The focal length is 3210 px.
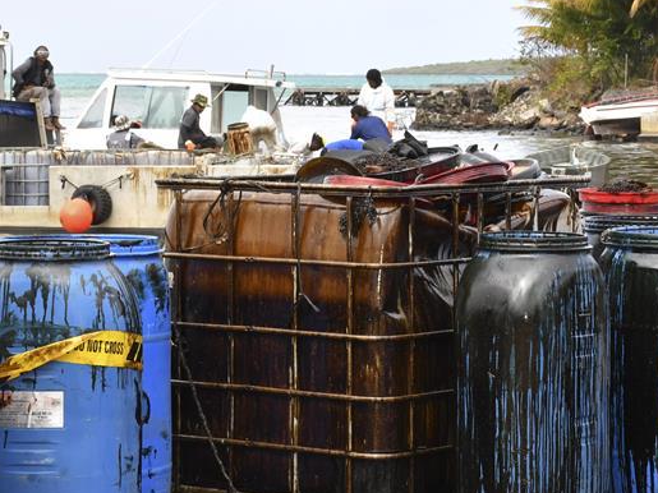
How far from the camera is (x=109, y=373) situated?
1127cm

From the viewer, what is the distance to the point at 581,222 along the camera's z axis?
1554 cm

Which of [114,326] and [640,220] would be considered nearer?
[114,326]

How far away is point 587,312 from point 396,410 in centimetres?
97

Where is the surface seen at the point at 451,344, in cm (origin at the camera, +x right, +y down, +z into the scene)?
(48, 38, 1263)

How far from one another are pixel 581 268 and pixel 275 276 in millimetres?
1533

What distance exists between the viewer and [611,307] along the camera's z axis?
12891mm

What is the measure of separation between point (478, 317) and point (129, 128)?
3881cm

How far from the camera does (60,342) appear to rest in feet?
36.2

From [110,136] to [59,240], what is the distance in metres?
36.2

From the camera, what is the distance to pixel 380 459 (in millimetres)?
12316

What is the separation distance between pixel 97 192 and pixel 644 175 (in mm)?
37987

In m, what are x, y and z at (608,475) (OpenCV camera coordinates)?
(1.09, 0.89, 12.46)

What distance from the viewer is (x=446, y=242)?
41.7ft

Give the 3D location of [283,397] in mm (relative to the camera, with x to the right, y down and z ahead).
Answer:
(-182, 600, 12747)

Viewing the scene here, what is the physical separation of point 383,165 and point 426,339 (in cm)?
133

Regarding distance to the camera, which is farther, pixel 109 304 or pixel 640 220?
pixel 640 220

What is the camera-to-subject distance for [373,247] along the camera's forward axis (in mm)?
12187

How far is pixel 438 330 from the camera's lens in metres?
12.5

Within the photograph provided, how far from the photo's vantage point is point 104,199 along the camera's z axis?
4136 centimetres
